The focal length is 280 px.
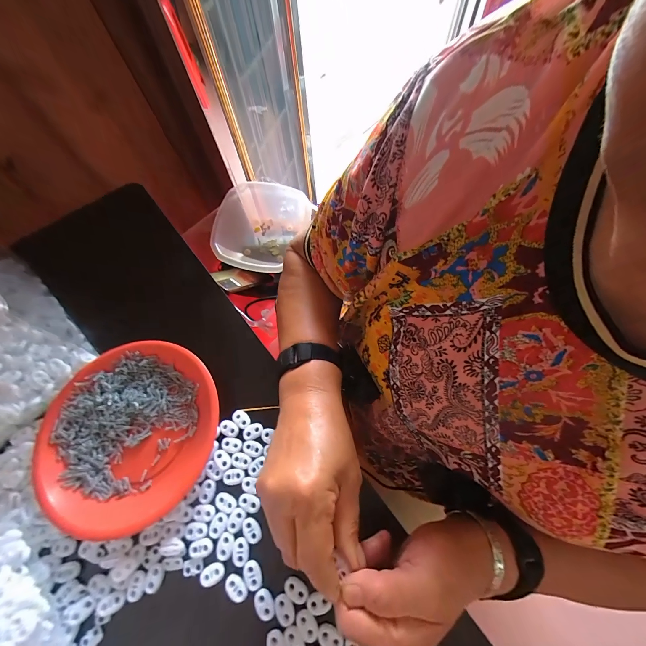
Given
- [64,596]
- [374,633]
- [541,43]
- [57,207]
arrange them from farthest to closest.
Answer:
[57,207], [64,596], [374,633], [541,43]

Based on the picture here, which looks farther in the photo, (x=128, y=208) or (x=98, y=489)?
(x=128, y=208)

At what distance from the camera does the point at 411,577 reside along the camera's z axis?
0.179m

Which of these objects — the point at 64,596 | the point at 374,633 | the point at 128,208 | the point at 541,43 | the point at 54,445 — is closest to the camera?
the point at 541,43

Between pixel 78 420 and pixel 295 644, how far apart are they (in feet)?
1.028

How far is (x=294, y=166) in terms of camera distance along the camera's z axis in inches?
39.46

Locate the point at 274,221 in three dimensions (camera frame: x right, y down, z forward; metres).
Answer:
(-0.125, -0.259, 0.714)

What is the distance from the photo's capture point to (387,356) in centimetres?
24.5

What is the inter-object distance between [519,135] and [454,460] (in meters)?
0.242

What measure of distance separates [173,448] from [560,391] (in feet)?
1.173

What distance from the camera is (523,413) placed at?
0.192 m

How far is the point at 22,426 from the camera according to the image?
325mm

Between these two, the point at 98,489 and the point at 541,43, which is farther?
the point at 98,489

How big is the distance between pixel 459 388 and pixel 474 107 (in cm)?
17.8

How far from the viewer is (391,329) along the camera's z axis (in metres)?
0.241

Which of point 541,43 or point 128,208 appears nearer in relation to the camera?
point 541,43

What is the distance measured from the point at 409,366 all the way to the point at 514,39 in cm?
19.9

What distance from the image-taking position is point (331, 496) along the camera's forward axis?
0.185m

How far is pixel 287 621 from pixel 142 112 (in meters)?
0.779

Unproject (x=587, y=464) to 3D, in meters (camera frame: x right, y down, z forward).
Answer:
(0.168, 0.090, 0.179)

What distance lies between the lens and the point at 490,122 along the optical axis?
0.151 metres

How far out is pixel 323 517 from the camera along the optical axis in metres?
0.176

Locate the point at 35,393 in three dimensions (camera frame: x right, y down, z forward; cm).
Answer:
(-34.0, 8.3, 33.2)
